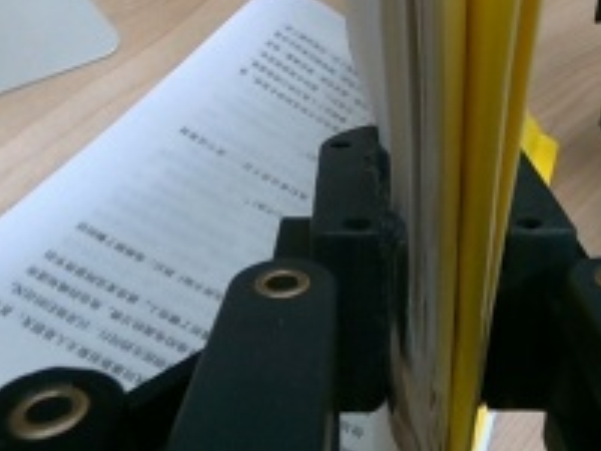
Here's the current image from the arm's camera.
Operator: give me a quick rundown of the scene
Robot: A black gripper is holding an upright item with pale and yellow layers, seen edge-on. Behind it, a white sheet with printed text lies on a light wood surface. Part of a pale grey object with a rounded corner shows at the top left.
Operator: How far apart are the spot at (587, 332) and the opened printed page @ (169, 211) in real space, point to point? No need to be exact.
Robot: 7 inches
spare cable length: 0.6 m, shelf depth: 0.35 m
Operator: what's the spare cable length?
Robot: 0.6 m
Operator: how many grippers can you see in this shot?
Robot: There is one gripper in view.
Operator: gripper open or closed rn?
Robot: Closed on something
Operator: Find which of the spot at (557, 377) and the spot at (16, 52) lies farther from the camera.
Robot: the spot at (16, 52)
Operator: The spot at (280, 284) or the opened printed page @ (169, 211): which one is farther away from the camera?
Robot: the opened printed page @ (169, 211)
